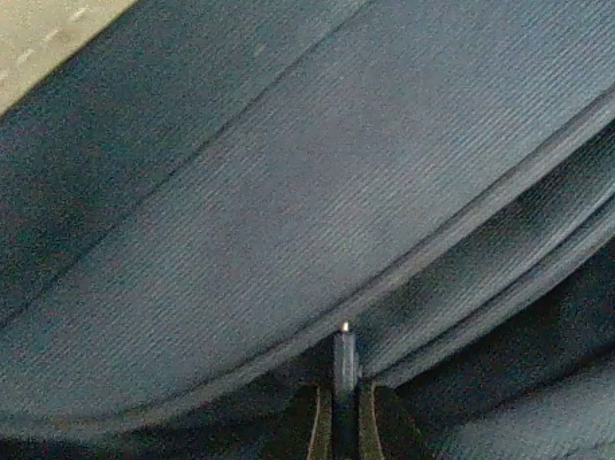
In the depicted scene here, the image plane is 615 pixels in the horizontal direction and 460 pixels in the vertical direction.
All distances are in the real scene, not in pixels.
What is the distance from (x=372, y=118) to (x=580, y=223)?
0.142 ft

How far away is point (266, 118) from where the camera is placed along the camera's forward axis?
7.8 centimetres

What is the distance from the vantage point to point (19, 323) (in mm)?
85

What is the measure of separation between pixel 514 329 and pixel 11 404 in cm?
9.1

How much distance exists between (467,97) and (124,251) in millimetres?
57

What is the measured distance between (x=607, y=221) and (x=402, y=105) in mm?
45

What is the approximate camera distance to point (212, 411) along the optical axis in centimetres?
10.0

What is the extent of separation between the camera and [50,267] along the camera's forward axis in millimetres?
85

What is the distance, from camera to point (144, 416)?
87 millimetres

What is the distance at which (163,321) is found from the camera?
0.084 m

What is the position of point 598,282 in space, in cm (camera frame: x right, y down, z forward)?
(5.9, 1.1, 10.3)

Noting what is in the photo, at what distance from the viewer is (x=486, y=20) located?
75mm

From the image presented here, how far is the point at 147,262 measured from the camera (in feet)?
0.273

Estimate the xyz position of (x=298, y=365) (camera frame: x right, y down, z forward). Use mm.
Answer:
(-1, 25, 96)

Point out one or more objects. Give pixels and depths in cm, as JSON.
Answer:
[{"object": "bag", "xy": [321, 173], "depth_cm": 7.9}]
